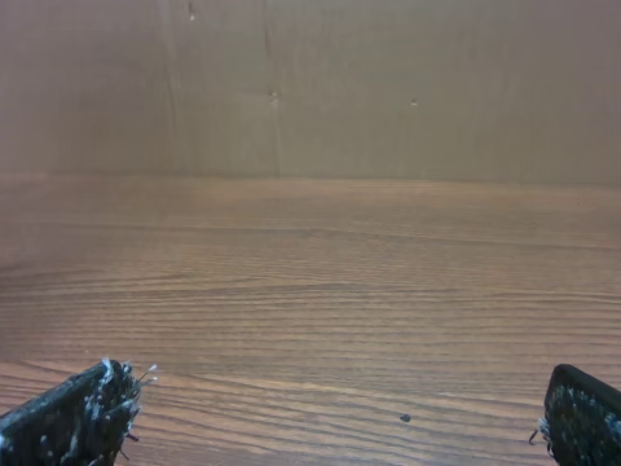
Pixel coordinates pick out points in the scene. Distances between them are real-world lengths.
Measured point to point, pixel (339,445) and pixel (137,140) are 22.0 inches apart.
Pixel (339,445) sits 10.3 inches from the camera.
The 3D distance between pixel (502,392) and pixel (115,432) comes to 10.6 inches.
The distance between the lens and pixel (115,432) is 3.5 inches.
The direct distance between pixel (137,118) and pixel (208,249) works out to 11.4 inches.
Ranking pixel (174,240) and pixel (502,392) by depth, the farther comes out as pixel (174,240).
Pixel (137,140) is at a depth of 25.9 inches.
